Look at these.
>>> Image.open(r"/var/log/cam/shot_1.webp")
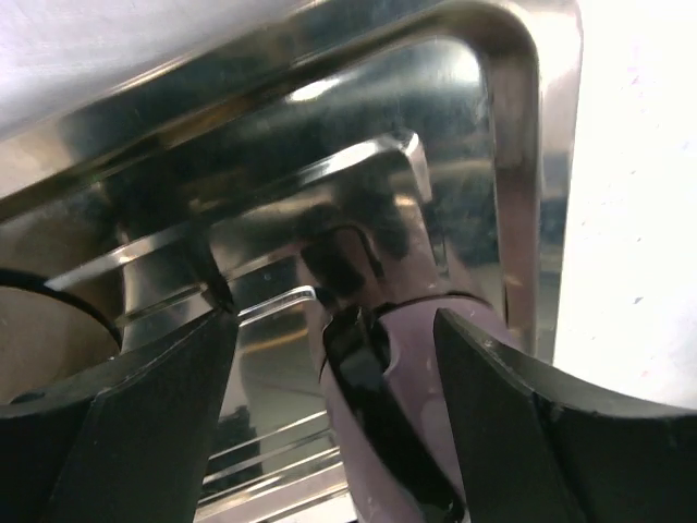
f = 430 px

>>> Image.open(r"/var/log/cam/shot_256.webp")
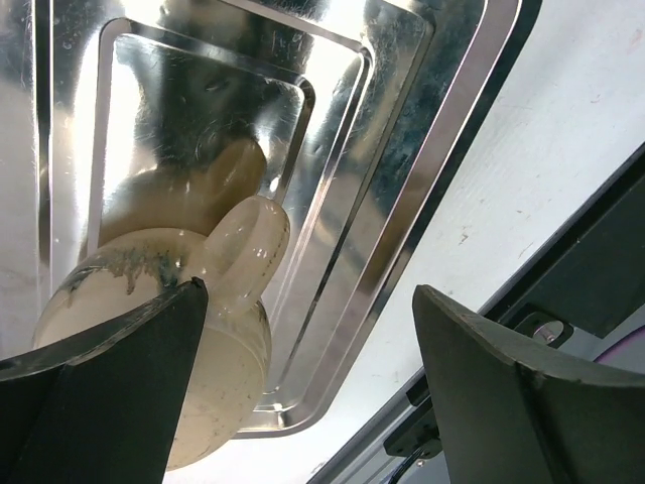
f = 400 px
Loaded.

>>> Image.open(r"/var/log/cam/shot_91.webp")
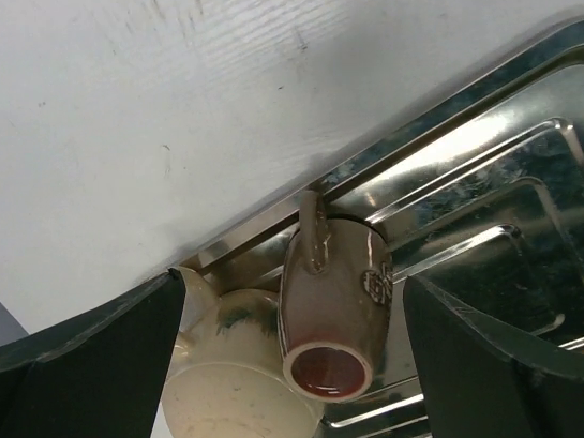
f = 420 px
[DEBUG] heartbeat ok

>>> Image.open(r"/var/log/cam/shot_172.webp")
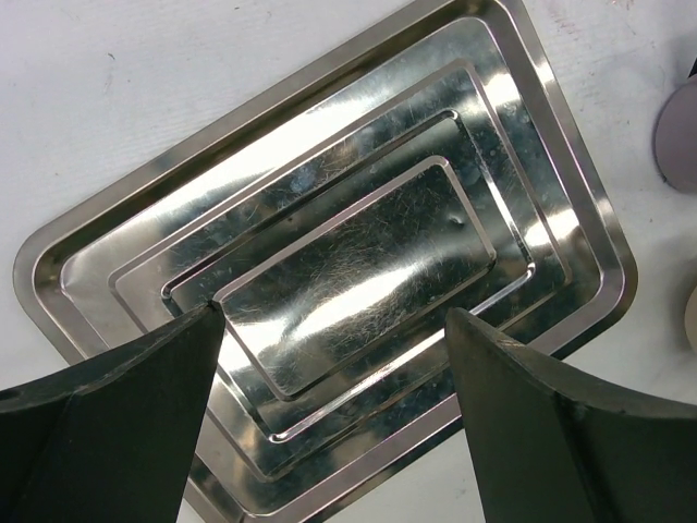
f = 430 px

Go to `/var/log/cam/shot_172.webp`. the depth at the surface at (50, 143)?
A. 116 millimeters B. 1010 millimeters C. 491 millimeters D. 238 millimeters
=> D
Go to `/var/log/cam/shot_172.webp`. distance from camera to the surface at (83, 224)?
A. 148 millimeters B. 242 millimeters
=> B
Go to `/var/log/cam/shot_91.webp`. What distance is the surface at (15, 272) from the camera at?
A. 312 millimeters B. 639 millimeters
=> A
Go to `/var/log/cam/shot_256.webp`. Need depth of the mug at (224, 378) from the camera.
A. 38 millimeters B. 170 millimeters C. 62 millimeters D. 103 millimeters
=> B
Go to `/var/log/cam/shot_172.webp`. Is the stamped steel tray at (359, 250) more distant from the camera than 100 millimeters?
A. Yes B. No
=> A
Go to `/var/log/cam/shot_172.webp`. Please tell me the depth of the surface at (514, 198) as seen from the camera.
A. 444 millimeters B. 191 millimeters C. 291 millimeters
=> C
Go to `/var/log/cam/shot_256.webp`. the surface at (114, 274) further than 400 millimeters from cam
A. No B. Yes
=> A
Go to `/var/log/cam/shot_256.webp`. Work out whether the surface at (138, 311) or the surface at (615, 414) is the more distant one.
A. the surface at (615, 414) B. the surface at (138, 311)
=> B
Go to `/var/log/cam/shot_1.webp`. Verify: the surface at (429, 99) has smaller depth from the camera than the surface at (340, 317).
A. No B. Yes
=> B
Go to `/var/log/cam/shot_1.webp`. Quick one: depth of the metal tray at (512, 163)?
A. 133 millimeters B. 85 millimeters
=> A
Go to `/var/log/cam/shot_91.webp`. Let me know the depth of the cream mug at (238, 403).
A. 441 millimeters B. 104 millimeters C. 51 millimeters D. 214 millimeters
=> D
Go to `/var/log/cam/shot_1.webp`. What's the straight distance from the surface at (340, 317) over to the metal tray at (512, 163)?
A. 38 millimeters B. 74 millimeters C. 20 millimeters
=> B
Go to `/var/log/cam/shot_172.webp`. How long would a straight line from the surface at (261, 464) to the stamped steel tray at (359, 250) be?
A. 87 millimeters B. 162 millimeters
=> B
